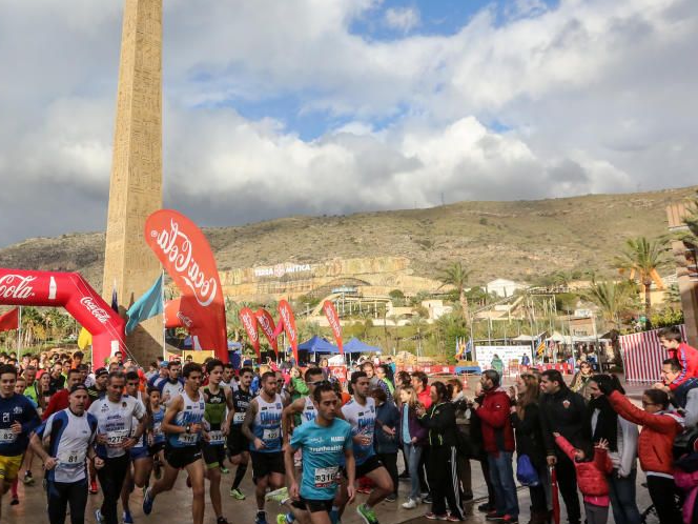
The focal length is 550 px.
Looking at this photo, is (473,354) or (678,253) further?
(473,354)

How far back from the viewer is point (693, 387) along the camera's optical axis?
6.26 metres

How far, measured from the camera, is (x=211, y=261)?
11918 mm

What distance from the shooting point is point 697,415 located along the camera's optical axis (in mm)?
5869

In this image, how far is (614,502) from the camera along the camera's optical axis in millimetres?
5497

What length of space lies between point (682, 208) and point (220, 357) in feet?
77.3

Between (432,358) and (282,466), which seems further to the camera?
(432,358)

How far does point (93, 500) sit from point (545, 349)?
33998 mm

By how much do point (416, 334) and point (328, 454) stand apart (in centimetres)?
6065

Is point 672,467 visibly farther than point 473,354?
No

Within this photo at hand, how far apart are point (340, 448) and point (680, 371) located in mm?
4162

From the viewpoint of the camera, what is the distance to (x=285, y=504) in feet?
24.2

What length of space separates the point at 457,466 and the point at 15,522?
5.60 metres

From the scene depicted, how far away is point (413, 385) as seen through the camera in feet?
27.1

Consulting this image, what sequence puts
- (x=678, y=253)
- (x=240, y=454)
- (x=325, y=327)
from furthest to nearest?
(x=325, y=327) → (x=678, y=253) → (x=240, y=454)

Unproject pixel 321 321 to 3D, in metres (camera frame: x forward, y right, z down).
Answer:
(75.56, -3.95, 8.23)

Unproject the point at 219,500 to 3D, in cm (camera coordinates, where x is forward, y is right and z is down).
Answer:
(604, -146, 267)

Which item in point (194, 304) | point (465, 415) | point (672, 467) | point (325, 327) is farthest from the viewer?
point (325, 327)

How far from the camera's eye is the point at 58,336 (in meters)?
60.2

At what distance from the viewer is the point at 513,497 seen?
655 cm

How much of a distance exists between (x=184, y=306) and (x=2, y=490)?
6.79m

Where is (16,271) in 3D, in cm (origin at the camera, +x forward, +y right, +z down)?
(1426, -891, 28)

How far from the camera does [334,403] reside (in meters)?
4.74
